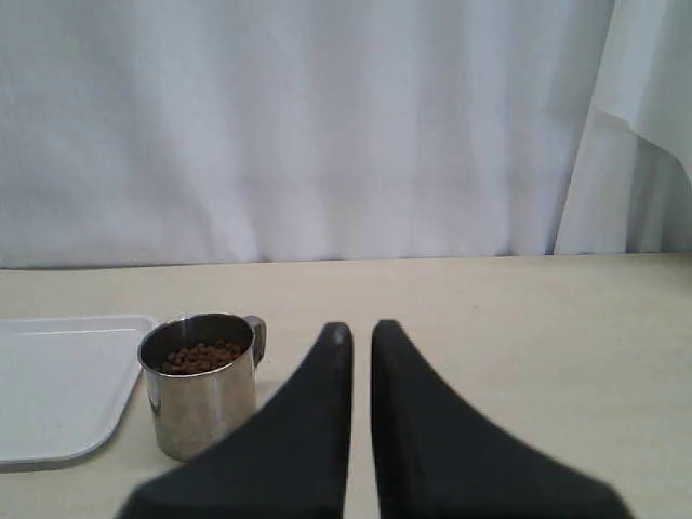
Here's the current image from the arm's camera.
(1) checking depth order, point (x=234, y=337) or point (x=163, y=250) nearer the camera?
A. point (x=234, y=337)
B. point (x=163, y=250)
Solution: A
(2) Quick one: point (x=381, y=142) or point (x=505, y=411), which is farther out from the camera?
A. point (x=505, y=411)
B. point (x=381, y=142)
Solution: B
(3) What's the range from the camera to point (x=462, y=157)?
A. 401 mm
B. 682 mm
Solution: B
